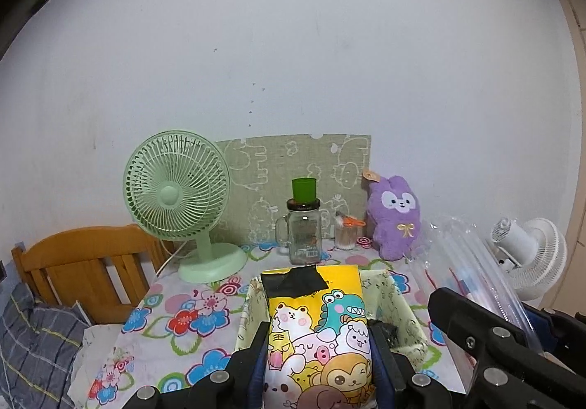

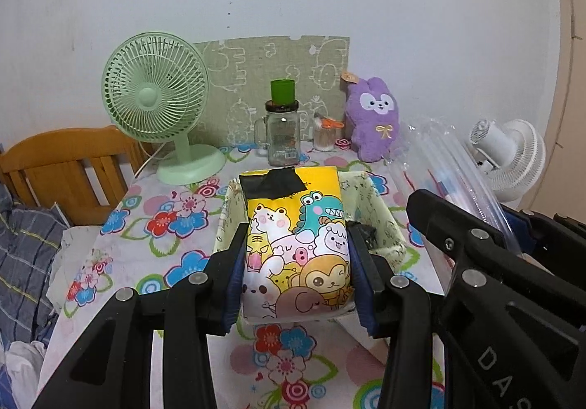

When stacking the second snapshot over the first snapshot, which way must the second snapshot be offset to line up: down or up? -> down
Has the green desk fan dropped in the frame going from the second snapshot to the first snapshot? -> yes
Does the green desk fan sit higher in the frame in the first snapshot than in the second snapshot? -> no
